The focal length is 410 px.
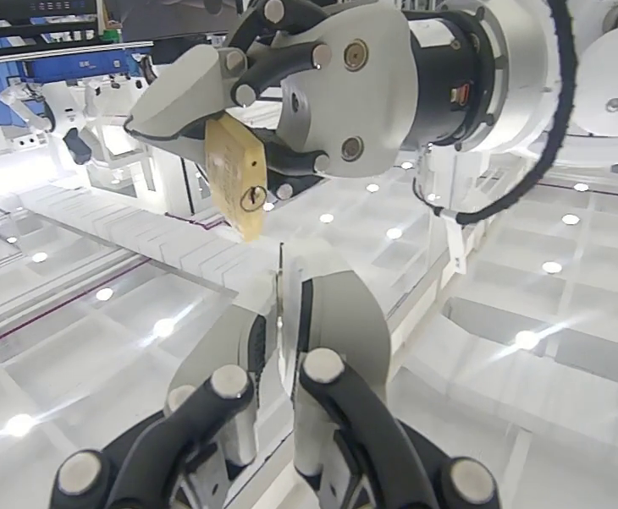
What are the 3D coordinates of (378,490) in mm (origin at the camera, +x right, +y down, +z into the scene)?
(12, 39, 66)

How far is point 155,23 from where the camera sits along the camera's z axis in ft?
11.651

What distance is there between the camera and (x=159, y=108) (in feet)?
0.458

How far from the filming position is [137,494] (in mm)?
61

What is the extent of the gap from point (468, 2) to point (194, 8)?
4252mm

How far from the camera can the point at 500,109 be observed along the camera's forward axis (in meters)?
0.188

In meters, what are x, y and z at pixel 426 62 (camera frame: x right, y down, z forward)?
(0.050, -0.079, 0.174)

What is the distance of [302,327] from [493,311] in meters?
4.884

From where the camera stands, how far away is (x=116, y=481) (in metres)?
0.064

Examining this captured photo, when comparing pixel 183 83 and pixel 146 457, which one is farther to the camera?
pixel 183 83

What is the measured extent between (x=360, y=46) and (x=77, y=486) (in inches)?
6.58

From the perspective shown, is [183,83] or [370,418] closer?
[370,418]

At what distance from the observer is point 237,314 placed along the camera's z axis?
104 mm

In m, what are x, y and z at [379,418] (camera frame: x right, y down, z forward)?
(0.014, 0.031, 0.078)

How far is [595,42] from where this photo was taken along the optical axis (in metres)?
0.190

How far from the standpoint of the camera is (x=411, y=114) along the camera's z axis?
0.181m

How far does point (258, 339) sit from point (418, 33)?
0.483 ft

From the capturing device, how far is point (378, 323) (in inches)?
3.97

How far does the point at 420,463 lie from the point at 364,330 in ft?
0.114

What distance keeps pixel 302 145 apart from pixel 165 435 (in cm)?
13.2
